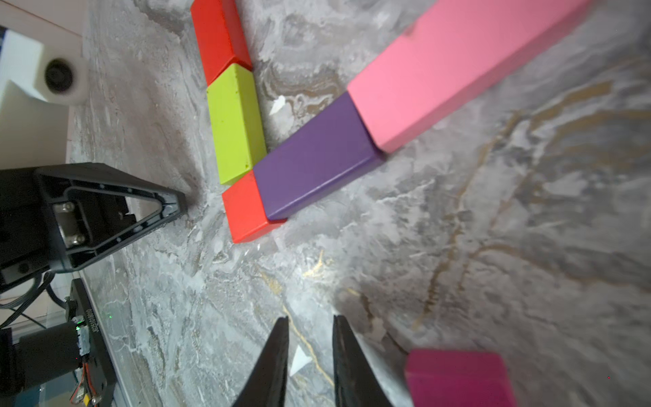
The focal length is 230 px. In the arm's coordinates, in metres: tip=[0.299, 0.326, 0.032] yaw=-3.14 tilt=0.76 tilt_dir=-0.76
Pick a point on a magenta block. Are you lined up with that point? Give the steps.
Magenta block: at (457, 376)
Spot straight below the gripper: (335, 314)
Error right in the image ≈ 0.050 m
Error up in the image ≈ 0.000 m
Image right, in the arm's axes = (cos(yaw), sin(yaw)) = (cos(-3.14), sin(-3.14)) = (-1.000, -0.002)
Image up, in the arm's axes = (-sin(yaw), cos(yaw)) = (0.002, -1.000)
Move = error right · image right + error up · image up = 0.050 · (-1.000, -0.002) + 0.000 · (0.002, -1.000) = (-0.050, 0.000) m
Goal = tip + move = (0.299, 0.326) + (-0.050, 0.000) = (0.249, 0.326) m
Distance to move = √((-0.050)² + 0.000²) = 0.050 m
Lined up (within 0.02 m)? 0.050 ≥ 0.02, so no
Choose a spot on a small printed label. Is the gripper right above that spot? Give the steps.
Small printed label: at (93, 320)
Spot straight below the gripper: (335, 314)
Error right in the image ≈ -0.385 m
Error up in the image ≈ -0.102 m
Image right, in the arm's axes = (cos(yaw), sin(yaw)) = (cos(-3.14), sin(-3.14)) = (-1.000, -0.002)
Image up, in the arm's axes = (-sin(yaw), cos(yaw)) = (0.002, -1.000)
Move = error right · image right + error up · image up = -0.385 · (-1.000, -0.002) + (-0.102) · (0.002, -1.000) = (0.385, 0.103) m
Goal = tip + move = (0.299, 0.326) + (0.385, 0.103) = (0.684, 0.429) m
Distance to move = √(0.385² + 0.103²) = 0.399 m
Lined up (within 0.02 m)? 0.399 ≥ 0.02, so no
